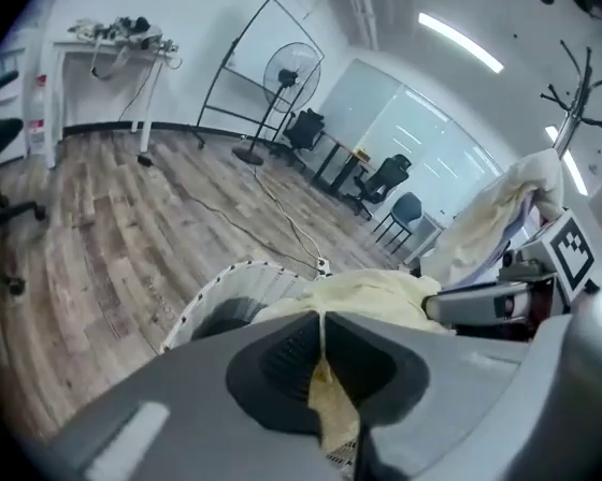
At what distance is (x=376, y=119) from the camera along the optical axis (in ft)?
7.251

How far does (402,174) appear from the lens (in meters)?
1.966

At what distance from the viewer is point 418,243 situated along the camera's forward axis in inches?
101.06

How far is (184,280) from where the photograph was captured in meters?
0.595

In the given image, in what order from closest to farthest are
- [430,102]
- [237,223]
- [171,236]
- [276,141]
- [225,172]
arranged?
[171,236], [237,223], [225,172], [430,102], [276,141]

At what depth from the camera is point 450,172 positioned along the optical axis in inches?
76.86

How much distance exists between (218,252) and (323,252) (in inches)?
28.79

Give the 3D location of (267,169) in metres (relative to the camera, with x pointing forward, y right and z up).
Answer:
(1.855, -0.423, 0.863)

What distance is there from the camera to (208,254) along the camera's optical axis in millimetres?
733

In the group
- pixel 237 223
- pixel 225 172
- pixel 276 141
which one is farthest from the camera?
pixel 276 141

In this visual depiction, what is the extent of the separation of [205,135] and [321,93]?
222.5 centimetres

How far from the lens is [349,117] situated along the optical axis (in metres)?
2.396

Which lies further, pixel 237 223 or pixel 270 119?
pixel 270 119

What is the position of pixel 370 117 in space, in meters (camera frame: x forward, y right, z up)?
(2.242, 1.178, 2.178)

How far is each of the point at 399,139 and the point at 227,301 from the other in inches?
126.01

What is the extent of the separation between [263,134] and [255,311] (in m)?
2.997

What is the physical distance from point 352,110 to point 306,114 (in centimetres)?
83.3

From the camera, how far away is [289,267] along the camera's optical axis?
0.944 meters

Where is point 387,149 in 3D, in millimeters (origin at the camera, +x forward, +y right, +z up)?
(2335, 1487, 1594)

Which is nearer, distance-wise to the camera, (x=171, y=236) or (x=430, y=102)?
(x=171, y=236)

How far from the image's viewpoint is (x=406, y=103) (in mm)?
1861

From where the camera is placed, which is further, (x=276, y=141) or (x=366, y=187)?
(x=276, y=141)

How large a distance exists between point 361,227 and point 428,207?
4.977ft
